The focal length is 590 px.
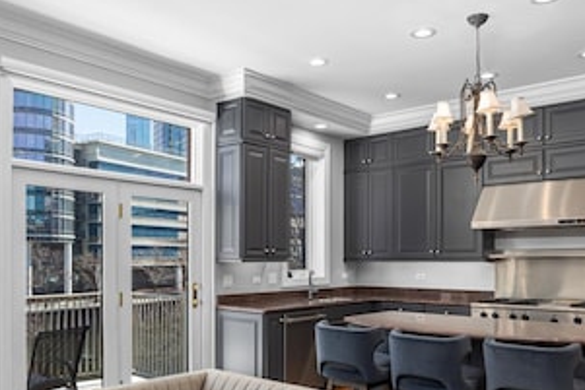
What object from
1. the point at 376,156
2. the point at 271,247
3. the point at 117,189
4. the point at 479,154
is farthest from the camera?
the point at 376,156

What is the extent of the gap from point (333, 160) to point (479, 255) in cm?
204

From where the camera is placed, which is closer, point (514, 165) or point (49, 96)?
point (49, 96)

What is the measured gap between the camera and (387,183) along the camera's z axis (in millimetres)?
6630

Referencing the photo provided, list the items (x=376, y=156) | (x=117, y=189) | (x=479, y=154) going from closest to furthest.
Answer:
(x=479, y=154), (x=117, y=189), (x=376, y=156)

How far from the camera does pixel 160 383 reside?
2963 millimetres

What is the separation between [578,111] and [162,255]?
3.89 m

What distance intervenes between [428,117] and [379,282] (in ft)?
6.56

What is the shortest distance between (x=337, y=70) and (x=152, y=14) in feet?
5.62

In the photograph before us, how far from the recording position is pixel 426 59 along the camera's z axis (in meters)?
4.85

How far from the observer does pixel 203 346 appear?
5088 mm

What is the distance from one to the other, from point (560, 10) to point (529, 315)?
255cm

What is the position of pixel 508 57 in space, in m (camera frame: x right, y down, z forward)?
(1.69, -1.05, 4.80)

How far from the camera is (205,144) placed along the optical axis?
17.4 ft

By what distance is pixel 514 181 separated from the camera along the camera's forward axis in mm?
5701

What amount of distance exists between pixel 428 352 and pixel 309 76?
291 centimetres

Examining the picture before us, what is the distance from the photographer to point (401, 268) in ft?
22.2

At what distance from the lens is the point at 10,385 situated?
374cm

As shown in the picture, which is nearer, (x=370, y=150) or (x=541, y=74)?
(x=541, y=74)

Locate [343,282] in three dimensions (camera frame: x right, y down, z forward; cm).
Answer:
(61, 107, 695)

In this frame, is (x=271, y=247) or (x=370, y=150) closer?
(x=271, y=247)

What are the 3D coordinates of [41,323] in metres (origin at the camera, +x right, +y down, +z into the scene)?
(-1.76, 0.91, 4.02)

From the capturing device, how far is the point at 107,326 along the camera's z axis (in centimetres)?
439
